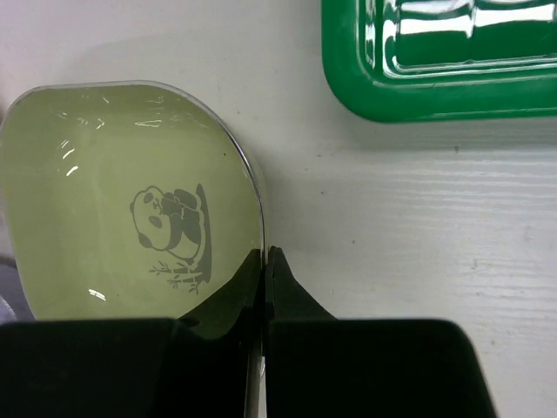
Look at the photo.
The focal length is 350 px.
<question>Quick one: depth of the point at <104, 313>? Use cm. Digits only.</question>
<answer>20.6</answer>
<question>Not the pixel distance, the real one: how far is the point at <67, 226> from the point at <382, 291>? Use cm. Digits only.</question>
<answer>17.7</answer>
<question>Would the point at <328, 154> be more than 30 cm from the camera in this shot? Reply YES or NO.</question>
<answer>NO</answer>
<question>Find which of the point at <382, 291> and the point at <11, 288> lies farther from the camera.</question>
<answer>point at <11, 288></answer>
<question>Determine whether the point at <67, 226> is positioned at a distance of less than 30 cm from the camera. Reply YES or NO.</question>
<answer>YES</answer>
